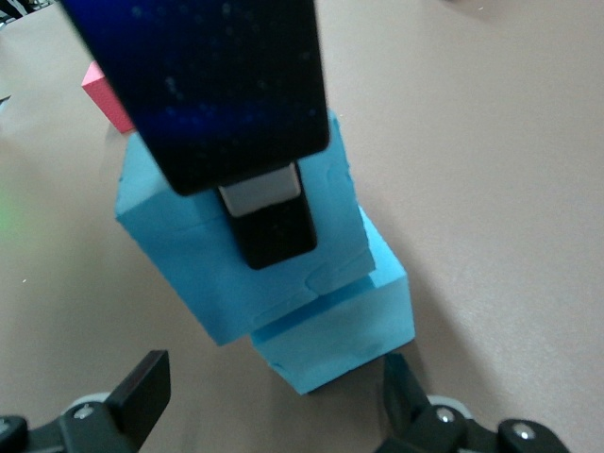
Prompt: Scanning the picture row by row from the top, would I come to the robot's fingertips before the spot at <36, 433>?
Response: Yes.

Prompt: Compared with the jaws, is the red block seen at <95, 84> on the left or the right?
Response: It's left for the red block seen at <95, 84>.

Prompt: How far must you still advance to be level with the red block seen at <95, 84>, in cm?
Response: The red block seen at <95, 84>: 21.5 centimetres.

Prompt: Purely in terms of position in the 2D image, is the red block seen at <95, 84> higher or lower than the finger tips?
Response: The red block seen at <95, 84> is higher in the 2D image.

